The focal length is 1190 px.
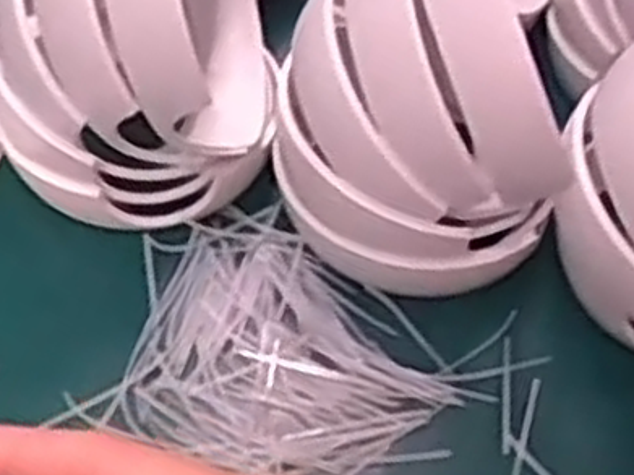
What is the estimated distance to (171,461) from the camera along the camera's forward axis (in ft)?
0.806

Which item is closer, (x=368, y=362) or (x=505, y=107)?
(x=505, y=107)

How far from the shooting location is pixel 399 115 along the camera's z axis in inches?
15.53

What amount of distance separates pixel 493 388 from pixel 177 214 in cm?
14.2

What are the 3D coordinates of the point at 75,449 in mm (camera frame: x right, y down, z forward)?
(-49, 43, 243)

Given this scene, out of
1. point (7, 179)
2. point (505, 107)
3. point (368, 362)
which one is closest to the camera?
point (505, 107)

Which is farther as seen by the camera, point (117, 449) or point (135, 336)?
point (135, 336)

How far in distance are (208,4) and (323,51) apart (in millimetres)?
93

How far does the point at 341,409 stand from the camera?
423 millimetres

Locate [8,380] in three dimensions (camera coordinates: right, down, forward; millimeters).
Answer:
(-111, 51, 430)

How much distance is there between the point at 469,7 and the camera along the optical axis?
1.255 ft

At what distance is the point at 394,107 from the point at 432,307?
0.094 metres

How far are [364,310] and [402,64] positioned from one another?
0.352 ft

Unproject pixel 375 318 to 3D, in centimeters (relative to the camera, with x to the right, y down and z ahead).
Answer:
(2.2, 3.1, 45.1)

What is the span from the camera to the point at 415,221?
1.384ft

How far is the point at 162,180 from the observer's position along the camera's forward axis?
462 mm

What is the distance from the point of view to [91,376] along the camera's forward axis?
0.429 meters

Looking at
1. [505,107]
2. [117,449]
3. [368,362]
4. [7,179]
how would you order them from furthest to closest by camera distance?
[7,179] > [368,362] > [505,107] > [117,449]

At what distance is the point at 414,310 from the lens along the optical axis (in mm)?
453

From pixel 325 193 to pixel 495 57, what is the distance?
0.276ft

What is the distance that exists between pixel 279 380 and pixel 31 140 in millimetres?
131

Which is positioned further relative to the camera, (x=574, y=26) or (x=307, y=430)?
(x=574, y=26)

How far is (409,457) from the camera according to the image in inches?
16.28
